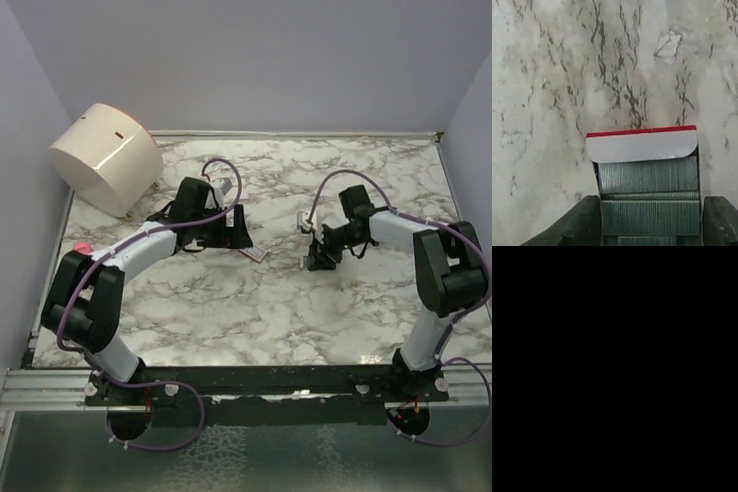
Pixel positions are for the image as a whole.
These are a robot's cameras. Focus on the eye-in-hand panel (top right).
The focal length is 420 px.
How do the spot at column 538, row 20 and the stapler at pixel column 640, row 145 compare, which is closer to the camera? the stapler at pixel column 640, row 145
How do the spot at column 499, row 234 and the staples at pixel column 646, row 174 compare, which is closer to the camera? the staples at pixel column 646, row 174
How do the spot at column 521, row 111 and the spot at column 646, row 131 compare, which is closer to the camera? the spot at column 646, row 131
For the log: distance between the stapler at pixel column 640, row 145 and the staples at pixel column 646, row 174? approx. 0.4 inches
In this picture, how far from the camera is the spot at column 646, row 73? approx. 6.0 inches
Report the depth value at the spot at column 567, row 125. approx. 6.2 inches
What's the camera depth reading for the spot at column 617, row 44? approx. 6.1 inches
